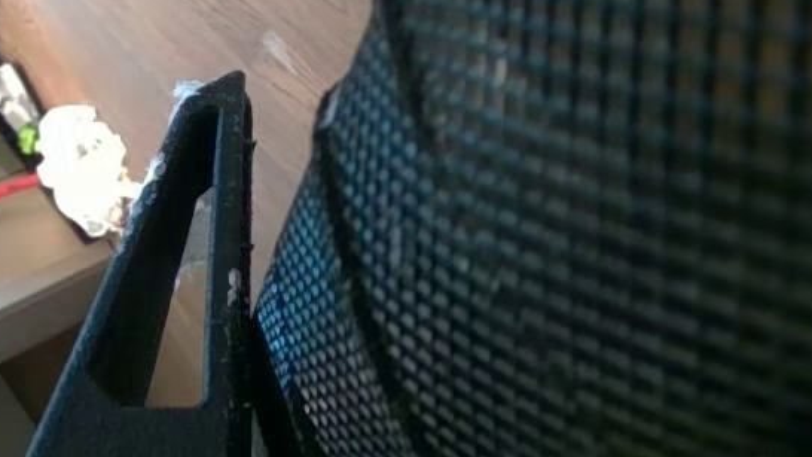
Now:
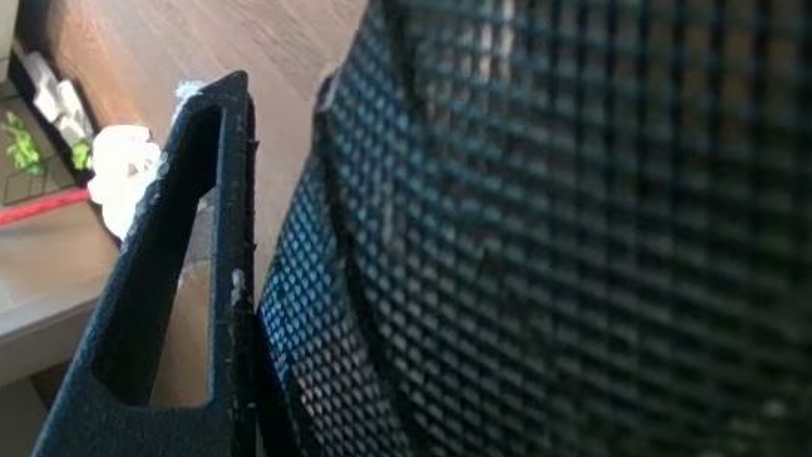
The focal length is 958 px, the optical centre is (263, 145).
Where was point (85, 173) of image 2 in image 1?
[33, 157]
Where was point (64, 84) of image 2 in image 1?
[5, 67]
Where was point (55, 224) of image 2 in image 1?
[7, 211]
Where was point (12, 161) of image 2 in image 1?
out of view
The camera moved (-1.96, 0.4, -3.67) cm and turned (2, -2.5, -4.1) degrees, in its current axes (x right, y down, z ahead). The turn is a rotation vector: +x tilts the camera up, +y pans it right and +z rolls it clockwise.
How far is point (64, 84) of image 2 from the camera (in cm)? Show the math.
Same point in image 1: (5, 67)
Lens distortion: small
With the camera's turn undone = (5, 67) rotated by (-2, 2.5, 4.1) degrees = (55, 85)
Parallax in x = 55 - 64 = -9 px, too small to triangulate
Depth by eye: about 291.3 cm
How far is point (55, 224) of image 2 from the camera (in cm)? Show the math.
Same point in image 1: (7, 211)
Lens distortion: small
With the camera's turn undone = (7, 211) rotated by (-2, 2.5, 4.1) degrees = (45, 227)
Parallax in x = 45 - 55 = -10 px
Pixels from centre = 45 - 263 = -218 px
Depth = (focal length * move right - pixels from centre * move ahead) / parallax = (958 * (-1.96) - (-218) * (-3.67)) / (-10) = (-1877.68 - 800.06) / (-10) = -2677.74 / (-10) = 267.8 cm
